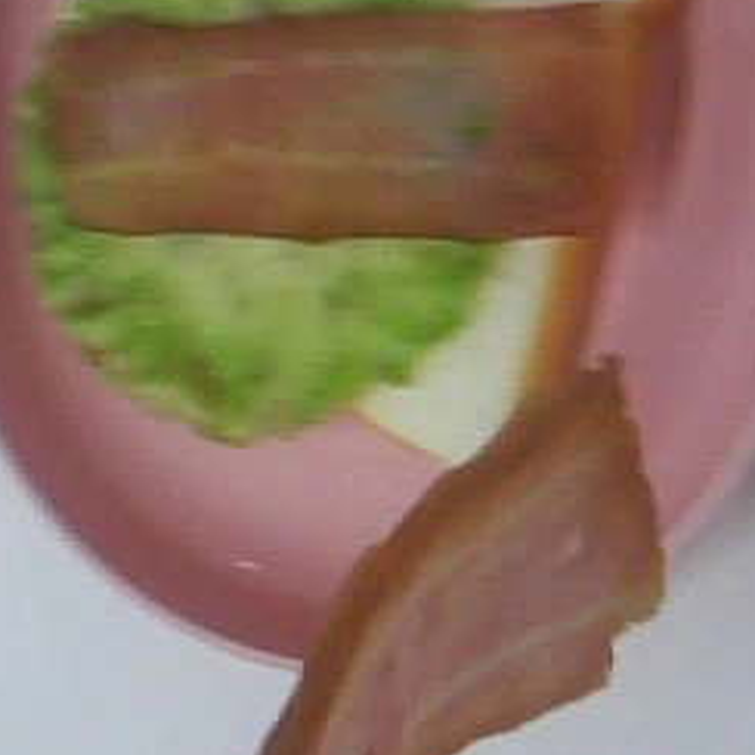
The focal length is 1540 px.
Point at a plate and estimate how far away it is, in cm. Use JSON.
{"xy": [239, 536], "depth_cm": 35.7}
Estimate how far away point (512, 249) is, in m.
0.302
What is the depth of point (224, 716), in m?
0.375
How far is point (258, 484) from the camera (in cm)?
35.7
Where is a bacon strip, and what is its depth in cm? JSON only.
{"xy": [465, 125], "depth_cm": 29.4}
